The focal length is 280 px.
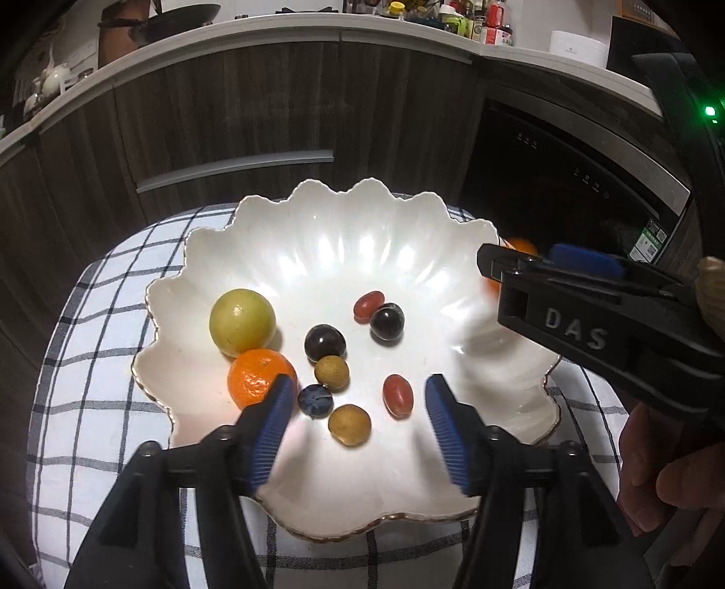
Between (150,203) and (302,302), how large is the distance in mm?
733

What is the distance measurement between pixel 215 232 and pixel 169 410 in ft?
0.50

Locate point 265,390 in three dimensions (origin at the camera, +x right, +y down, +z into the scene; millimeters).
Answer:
(-52, 45, 144)

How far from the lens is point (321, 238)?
0.849 feet

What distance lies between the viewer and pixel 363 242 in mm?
265

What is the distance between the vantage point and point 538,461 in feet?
0.20

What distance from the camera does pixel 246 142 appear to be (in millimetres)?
574

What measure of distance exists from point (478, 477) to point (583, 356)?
1.74 inches

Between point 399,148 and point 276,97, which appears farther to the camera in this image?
point 399,148

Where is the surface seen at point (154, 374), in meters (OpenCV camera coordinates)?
(-0.115, 0.037, 0.121)

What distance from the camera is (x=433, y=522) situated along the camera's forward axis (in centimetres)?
8.3

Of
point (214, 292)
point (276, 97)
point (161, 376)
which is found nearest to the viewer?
point (161, 376)

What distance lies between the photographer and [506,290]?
85 millimetres

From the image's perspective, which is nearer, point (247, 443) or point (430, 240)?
point (247, 443)

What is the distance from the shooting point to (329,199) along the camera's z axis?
255 mm

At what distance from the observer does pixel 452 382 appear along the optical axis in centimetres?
18.8

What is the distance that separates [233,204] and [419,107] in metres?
0.57

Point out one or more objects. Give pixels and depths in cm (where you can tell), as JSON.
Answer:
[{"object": "white scalloped bowl", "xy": [317, 254], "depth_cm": 25.9}, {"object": "brown longan", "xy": [349, 425], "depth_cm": 14.7}, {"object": "checked cloth", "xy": [104, 290]}, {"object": "green plum", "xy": [243, 323], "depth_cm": 16.2}]
